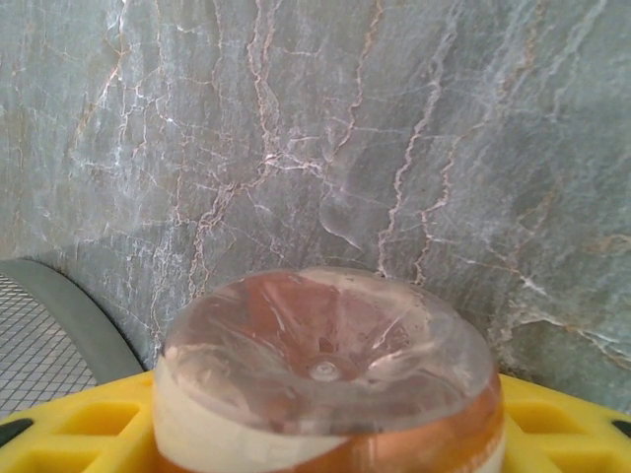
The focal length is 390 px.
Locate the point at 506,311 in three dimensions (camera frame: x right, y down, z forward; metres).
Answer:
(0.040, 0.017, 0.083)

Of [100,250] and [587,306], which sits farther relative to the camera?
[100,250]

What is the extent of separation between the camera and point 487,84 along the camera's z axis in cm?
7.8

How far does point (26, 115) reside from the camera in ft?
0.549

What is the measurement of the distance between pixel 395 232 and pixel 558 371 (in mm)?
45

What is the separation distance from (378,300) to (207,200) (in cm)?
6.7

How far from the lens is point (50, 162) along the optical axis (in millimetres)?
163

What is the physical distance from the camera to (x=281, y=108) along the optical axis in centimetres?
10.3

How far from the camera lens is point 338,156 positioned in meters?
0.097

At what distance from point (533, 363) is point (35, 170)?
0.202m

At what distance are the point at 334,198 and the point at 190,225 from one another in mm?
54

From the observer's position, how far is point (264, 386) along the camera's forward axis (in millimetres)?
58

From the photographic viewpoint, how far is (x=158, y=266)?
13.8 cm

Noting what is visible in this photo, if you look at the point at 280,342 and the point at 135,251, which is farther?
the point at 135,251

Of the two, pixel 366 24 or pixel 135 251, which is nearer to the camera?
pixel 366 24

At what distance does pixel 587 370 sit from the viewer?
0.253ft

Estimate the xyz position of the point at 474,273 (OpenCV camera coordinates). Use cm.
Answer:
(3.4, 0.9, 8.5)
